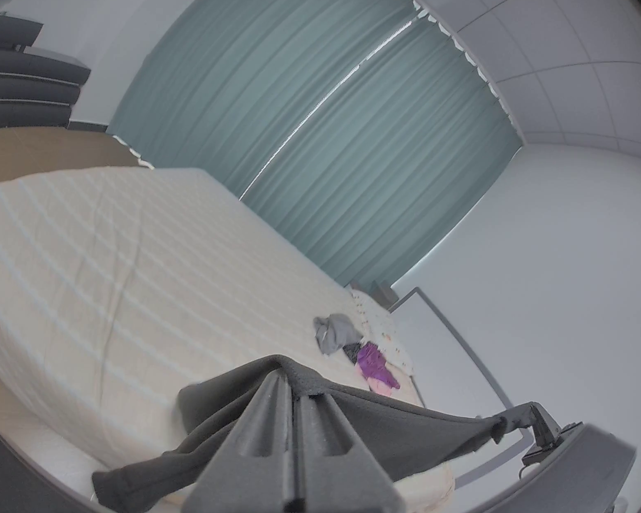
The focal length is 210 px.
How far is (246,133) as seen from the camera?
1555 millimetres

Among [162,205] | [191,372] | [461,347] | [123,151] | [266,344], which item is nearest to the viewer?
[191,372]

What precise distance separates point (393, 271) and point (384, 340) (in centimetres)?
105.1

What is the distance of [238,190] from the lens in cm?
172.9

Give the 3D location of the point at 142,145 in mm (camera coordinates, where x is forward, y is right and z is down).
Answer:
(1444, -1629, -1079)

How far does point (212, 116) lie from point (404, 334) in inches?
94.21

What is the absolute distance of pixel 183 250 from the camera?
1.971ft

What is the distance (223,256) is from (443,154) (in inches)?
80.62

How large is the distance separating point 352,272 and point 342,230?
453 millimetres

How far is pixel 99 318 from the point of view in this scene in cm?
26.0

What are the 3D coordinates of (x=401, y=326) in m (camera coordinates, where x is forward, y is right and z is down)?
(1.681, 0.684, 0.574)

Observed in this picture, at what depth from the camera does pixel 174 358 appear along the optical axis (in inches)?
13.53

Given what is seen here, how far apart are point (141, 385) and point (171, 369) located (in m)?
0.073

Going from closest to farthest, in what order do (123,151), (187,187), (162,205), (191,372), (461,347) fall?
(191,372), (162,205), (187,187), (461,347), (123,151)

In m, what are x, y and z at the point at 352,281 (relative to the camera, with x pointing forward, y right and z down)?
(2.176, 0.326, 0.255)

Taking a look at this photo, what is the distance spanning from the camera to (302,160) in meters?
1.689

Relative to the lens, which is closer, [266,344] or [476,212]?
[266,344]

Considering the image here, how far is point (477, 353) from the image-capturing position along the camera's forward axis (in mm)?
1089

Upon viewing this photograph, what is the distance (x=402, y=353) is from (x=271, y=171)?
1.707 m

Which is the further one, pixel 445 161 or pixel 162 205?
pixel 445 161

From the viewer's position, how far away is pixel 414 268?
2119mm

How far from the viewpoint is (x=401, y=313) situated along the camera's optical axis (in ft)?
5.881
